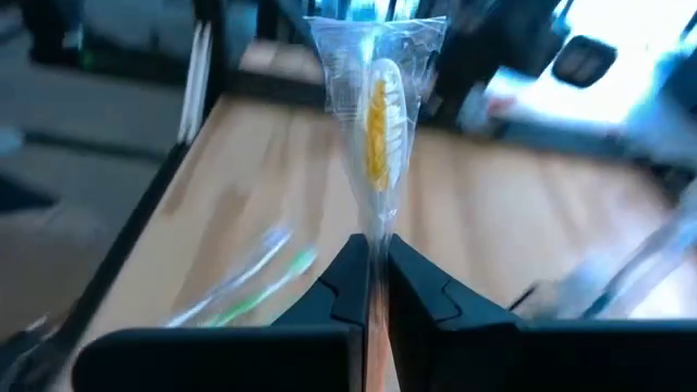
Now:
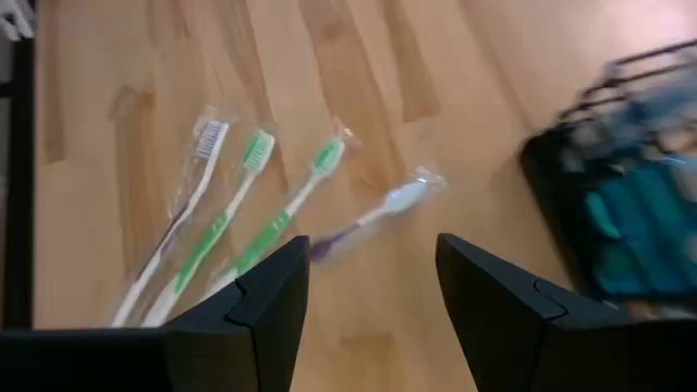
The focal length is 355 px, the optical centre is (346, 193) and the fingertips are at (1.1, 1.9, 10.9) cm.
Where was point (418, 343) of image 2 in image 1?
out of view
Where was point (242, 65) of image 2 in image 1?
[312, 203]
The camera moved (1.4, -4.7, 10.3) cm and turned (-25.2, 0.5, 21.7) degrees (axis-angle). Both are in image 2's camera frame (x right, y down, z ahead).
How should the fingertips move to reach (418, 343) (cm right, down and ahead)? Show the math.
In image 1: out of view, so can't triangulate
Depth by eye: about 22.1 cm
Right of the camera = (x - centre x) * depth / focal length = (418 - 346) * 22.1 / 355 = 4.5 cm
Down from the camera = (y - centre y) * depth / focal length = (343 - 193) * 22.1 / 355 = 9.3 cm
Offset = (right, down, depth) - fingertips = (4.5, 9.3, 22.1) - (1.1, 1.9, 10.9) = (3.4, 7.4, 11.2) cm
If I closed now, would that point be between the fingertips? no
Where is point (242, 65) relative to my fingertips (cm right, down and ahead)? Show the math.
In image 1: (312, 203)
Lens distortion: small
Corrected for the turn = (312, 203) rotated by (25.2, -0.5, -21.7) degrees = (281, 56)
Disparity in x = 281 - 242 = 39 px
Pixels from centre = 281 - 346 = -65 px
Depth = (focal length * move right - pixels from centre * move ahead) / disparity = (355 * 1.4 - (-65) * 10.3) / 39 = (497 - (-669.5)) / 39 = 1166.5 / 39 = 29.9 cm
Right of the camera = (x - centre x) * depth / focal length = (242 - 346) * 29.9 / 355 = -8.8 cm
Down from the camera = (y - centre y) * depth / focal length = (65 - 193) * 29.9 / 355 = -10.8 cm
Offset = (right, down, depth) - fingertips = (-8.8, -10.8, 29.9) - (1.1, 1.9, 10.9) = (-9.9, -12.7, 19.0) cm
If I closed now, would that point be between the fingertips? no
